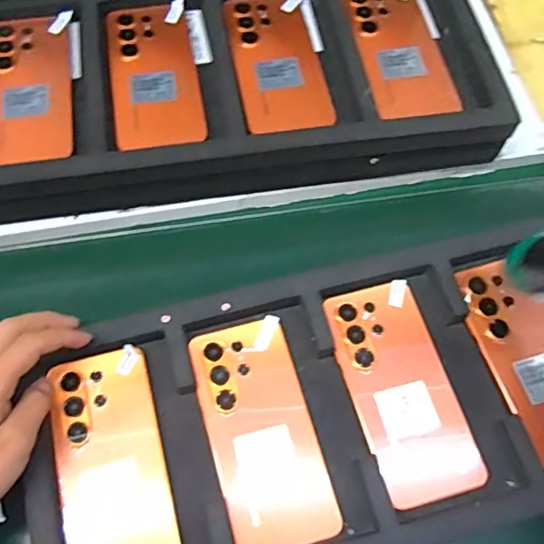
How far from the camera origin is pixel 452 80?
50.5 cm

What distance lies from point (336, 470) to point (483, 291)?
0.634 feet

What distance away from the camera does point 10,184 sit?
42.2 cm

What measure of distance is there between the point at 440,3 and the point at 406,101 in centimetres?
13.5

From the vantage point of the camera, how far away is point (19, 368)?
1.170 feet

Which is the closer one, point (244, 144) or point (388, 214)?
point (244, 144)

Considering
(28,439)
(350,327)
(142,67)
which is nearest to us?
(28,439)

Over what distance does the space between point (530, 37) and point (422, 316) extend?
366 millimetres

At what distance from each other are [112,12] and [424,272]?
1.240ft

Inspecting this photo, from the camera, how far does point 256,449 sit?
398mm

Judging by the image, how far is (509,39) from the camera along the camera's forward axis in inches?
23.87

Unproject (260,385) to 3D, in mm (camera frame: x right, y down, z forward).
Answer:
(-9, 90, 416)

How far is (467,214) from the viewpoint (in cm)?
52.7

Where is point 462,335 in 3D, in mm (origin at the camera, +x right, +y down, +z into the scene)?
(157, 52, 444)

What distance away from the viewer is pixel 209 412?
1.332 feet

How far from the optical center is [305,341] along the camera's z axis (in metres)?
0.436

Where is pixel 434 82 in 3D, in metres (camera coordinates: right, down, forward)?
(0.147, -0.172, 0.500)

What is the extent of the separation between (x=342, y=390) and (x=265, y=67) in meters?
0.299

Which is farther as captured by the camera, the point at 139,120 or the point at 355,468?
the point at 139,120

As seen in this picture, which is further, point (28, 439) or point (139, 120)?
point (139, 120)

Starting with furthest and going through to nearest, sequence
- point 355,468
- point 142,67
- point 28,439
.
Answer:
point 142,67, point 355,468, point 28,439

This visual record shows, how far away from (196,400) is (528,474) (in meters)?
0.251

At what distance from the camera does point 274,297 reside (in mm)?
440
